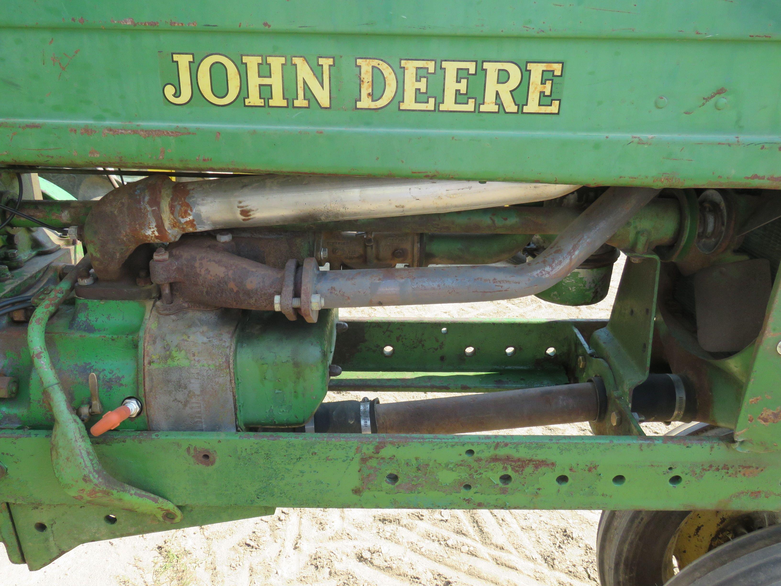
Operator: How far off is the pipe flange joint at (308, 291) from whoever took this picture (cm)? Digits only.
Robot: 110.1
Operator: Tell me how far it is between the long metal tube at (345, 197) and the pipe flange joint at (308, 291). Measure in cm. Digits only.
Robot: 13.9
Operator: What depth would a depth sensor at the camera report for the long metal tube at (345, 197) (cm)? Digits only.
Robot: 106.5
